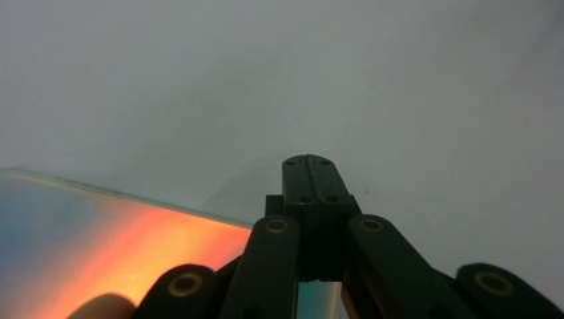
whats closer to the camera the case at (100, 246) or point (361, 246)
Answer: Point (361, 246).
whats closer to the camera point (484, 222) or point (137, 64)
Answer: Point (484, 222).
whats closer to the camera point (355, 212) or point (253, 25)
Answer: Point (355, 212).
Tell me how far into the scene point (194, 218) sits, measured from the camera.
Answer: Approximately 11.9cm.
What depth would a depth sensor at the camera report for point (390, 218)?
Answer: Approximately 12.3cm.
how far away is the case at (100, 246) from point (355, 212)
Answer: Approximately 10.0cm.
